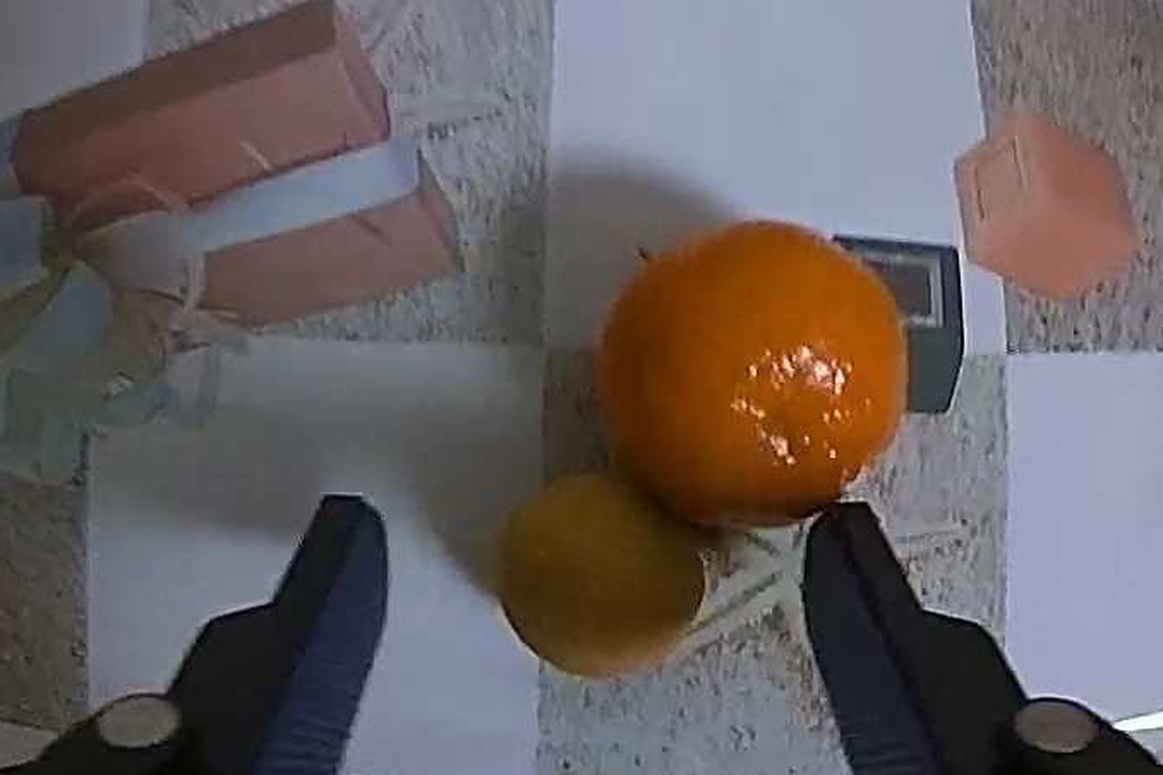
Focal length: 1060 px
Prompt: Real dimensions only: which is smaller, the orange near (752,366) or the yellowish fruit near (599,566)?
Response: yellowish fruit

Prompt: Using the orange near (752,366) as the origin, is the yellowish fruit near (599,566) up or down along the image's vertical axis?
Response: down

